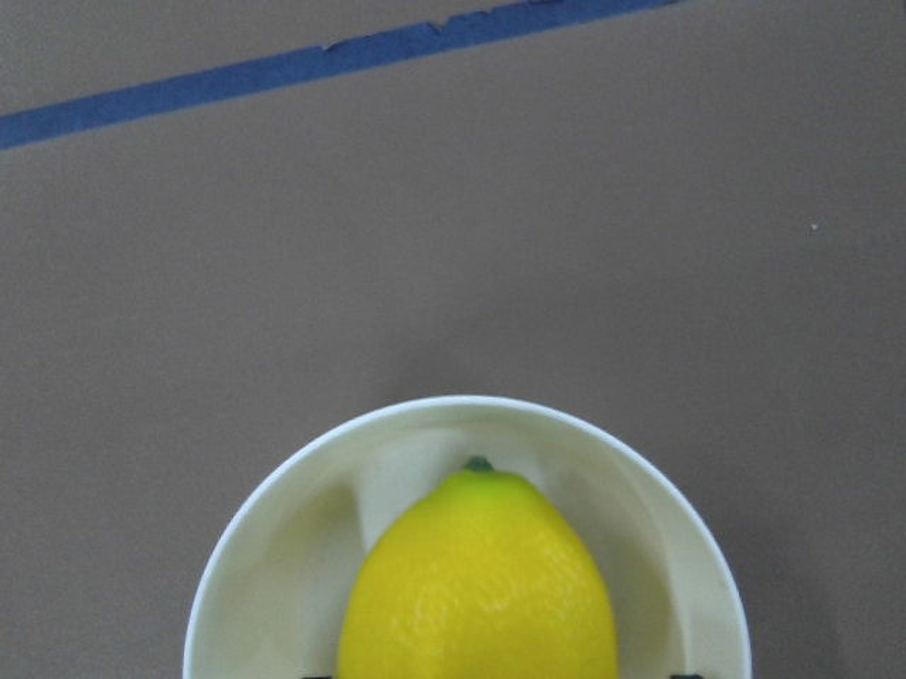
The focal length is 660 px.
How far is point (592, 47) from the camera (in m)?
0.181
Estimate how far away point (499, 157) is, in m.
0.182
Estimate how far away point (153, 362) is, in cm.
18.6
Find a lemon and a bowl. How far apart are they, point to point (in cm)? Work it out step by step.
Lemon: at (479, 586), depth ≈ 13.2 cm
Bowl: at (265, 618), depth ≈ 16.0 cm
Gap in the image plane ≈ 5.4 cm
Depth gap = 16.0 - 13.2 = 2.8 cm
Distance = √(gap in the image plane² + depth gap²) = √(5.4² + 2.8²) = 6.1 cm
